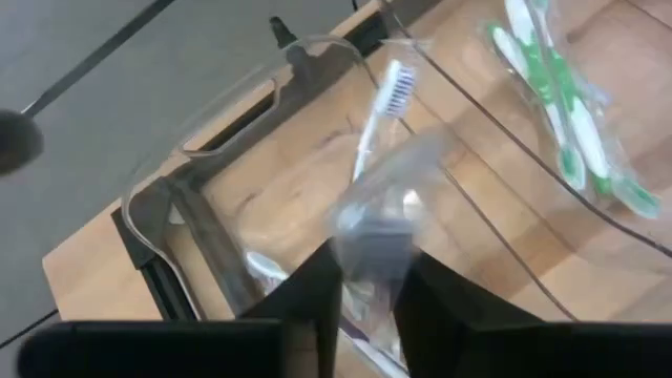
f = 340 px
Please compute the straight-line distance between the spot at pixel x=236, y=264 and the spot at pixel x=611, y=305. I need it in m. 0.272
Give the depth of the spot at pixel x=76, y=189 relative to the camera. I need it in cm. 155.3
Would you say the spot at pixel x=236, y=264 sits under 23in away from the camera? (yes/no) yes
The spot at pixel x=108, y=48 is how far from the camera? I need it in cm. 168.2
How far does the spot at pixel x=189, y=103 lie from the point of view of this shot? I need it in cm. 150.2
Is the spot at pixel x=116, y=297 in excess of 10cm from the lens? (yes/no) yes
